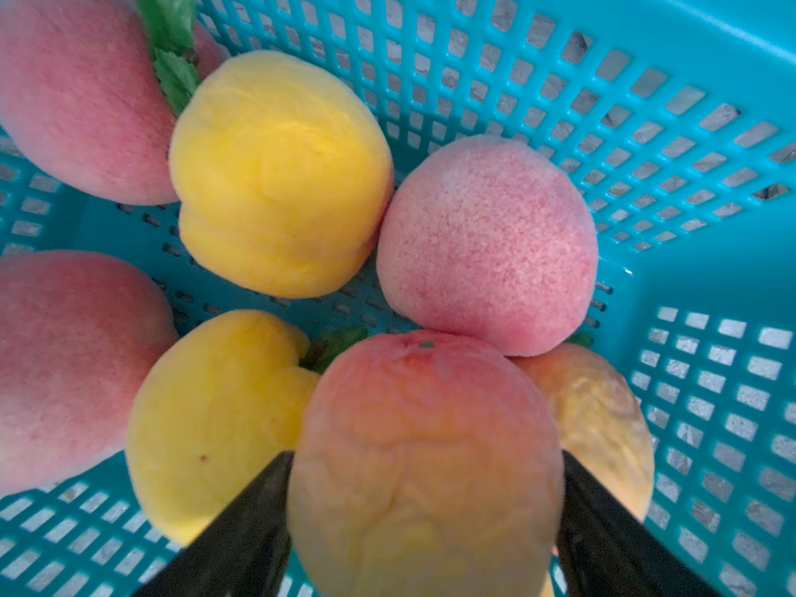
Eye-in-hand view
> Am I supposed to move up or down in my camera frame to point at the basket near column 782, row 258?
up
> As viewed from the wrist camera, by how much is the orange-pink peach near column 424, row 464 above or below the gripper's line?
up by 2.8 cm
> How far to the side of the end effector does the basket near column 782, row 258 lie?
right by 12.1 cm
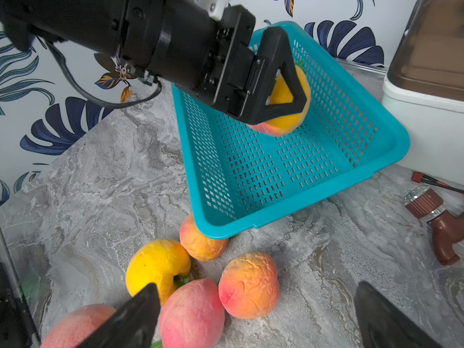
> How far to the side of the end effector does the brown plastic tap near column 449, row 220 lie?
right by 23.3 cm
